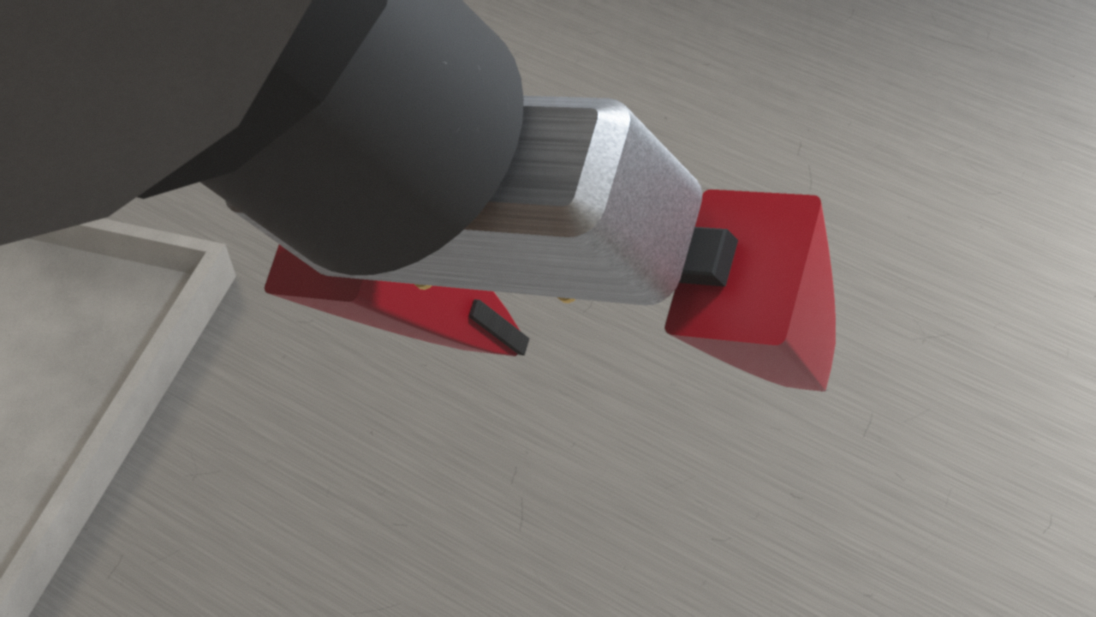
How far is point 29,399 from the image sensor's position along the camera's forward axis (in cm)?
86.4

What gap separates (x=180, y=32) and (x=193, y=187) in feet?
2.300

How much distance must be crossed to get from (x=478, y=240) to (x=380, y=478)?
46.4 cm

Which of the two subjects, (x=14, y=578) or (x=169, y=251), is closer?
(x=14, y=578)

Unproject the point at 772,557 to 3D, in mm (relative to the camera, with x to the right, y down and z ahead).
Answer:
(85, 94, 774)

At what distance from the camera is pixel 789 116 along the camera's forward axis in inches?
36.65

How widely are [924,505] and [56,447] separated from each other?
0.352m

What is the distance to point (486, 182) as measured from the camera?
13.81 inches

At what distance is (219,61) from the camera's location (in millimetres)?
257

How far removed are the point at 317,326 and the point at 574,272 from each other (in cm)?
52.1

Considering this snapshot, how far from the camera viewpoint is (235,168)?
0.304m

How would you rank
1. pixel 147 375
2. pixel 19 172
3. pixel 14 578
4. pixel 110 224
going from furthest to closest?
pixel 110 224 > pixel 147 375 > pixel 14 578 > pixel 19 172

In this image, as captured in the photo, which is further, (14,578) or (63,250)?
(63,250)

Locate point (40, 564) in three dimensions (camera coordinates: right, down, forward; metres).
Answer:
(-0.197, 0.099, 0.795)

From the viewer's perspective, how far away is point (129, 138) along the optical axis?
0.861 feet

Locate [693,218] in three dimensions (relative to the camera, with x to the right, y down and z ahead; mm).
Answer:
(27, -16, 376)

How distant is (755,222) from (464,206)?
0.062 m

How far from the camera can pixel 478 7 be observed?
1005mm

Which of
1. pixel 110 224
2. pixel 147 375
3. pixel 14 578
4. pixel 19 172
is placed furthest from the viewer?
pixel 110 224

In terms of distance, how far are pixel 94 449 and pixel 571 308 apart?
205 millimetres

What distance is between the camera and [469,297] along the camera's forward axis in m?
0.456

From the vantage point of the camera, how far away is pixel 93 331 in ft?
2.907
